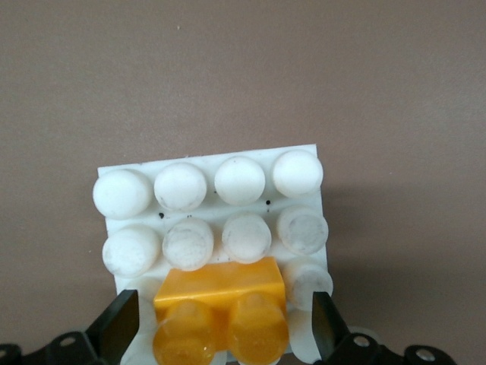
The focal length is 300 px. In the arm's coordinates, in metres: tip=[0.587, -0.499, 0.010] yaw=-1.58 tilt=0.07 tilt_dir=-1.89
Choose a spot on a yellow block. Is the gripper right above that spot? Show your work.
Yellow block: pixel (220, 308)
Going straight down, the gripper lands at: (226, 297)
Error right in the image ~ -0.003 m
Error up in the image ~ 0.005 m, ignoring height (the point only appears below the landing spot because of the viewpoint)
Image right, in the arm's axes = (cos(yaw), sin(yaw)) = (cos(-1.58), sin(-1.58)) = (-0.009, -1.000)
Image up, in the arm's axes = (-sin(yaw), cos(yaw)) = (1.000, -0.009)
Move = error right * image right + error up * image up = -0.003 * (-0.009, -1.000) + 0.005 * (1.000, -0.009) = (0.005, 0.003) m
Target = tip + move = (0.587, -0.499) + (0.005, 0.003) = (0.592, -0.496) m
Distance to move = sqrt(0.005**2 + 0.003**2) = 0.006 m
Lined up (within 0.02 m)? 0.006 < 0.02, so yes
